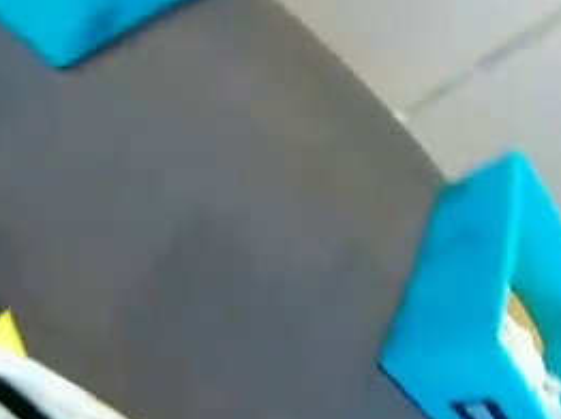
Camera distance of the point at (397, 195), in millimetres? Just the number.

555

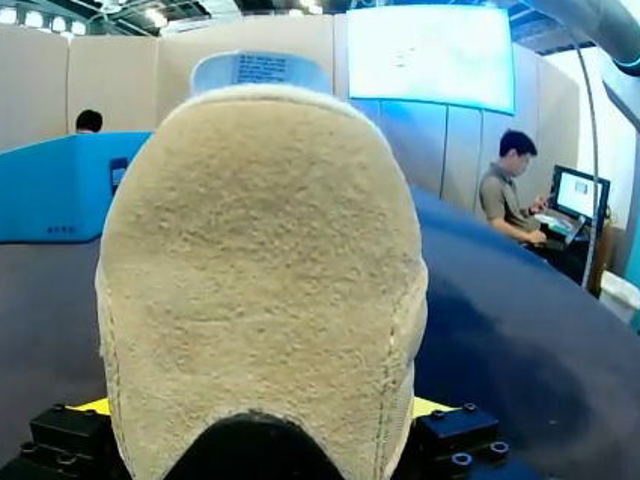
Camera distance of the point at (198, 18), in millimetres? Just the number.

3610

